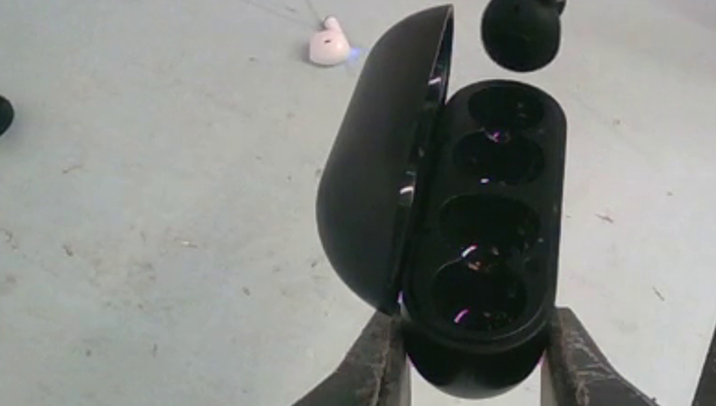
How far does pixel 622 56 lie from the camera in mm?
386

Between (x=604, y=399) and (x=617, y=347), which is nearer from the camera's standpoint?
(x=604, y=399)

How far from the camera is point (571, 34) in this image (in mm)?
392

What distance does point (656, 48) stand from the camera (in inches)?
15.40

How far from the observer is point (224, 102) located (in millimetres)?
345

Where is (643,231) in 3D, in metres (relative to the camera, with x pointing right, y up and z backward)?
(0.119, -0.012, -0.316)

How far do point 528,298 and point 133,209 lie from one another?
217 millimetres

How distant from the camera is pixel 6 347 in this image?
0.890 feet

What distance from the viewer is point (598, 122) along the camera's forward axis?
1.163 ft

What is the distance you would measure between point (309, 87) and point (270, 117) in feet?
0.08

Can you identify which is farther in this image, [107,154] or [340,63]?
[340,63]

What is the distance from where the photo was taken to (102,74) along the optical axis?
0.35 m

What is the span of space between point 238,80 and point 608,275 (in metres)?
0.18

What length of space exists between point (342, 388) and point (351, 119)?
4.3 centimetres

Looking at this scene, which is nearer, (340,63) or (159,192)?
(159,192)

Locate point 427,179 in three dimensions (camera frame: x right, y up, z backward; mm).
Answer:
(12, 4, -135)

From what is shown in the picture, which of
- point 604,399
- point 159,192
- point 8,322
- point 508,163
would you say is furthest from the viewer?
point 159,192

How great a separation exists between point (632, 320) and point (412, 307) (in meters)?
0.20

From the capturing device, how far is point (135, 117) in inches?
13.24

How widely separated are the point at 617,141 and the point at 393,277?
0.26 meters

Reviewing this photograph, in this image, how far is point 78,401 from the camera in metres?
0.26

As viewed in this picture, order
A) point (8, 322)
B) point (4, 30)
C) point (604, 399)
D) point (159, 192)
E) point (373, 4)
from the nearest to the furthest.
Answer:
point (604, 399) → point (8, 322) → point (159, 192) → point (4, 30) → point (373, 4)

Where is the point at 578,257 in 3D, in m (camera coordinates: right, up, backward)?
(0.088, -0.022, -0.306)
